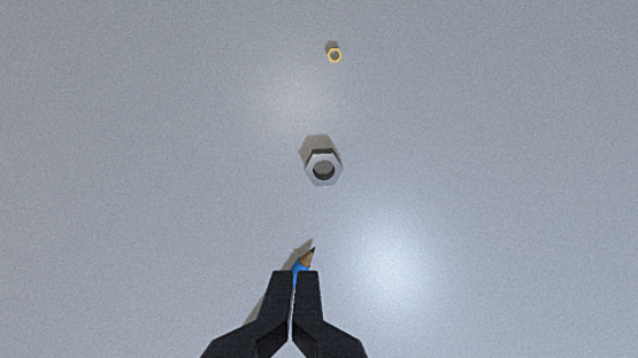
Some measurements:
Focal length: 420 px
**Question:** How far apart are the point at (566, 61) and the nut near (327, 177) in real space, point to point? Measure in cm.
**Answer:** around 19.7 cm

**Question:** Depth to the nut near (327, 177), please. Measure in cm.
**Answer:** around 31.8 cm

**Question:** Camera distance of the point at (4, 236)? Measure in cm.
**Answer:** around 33.8 cm

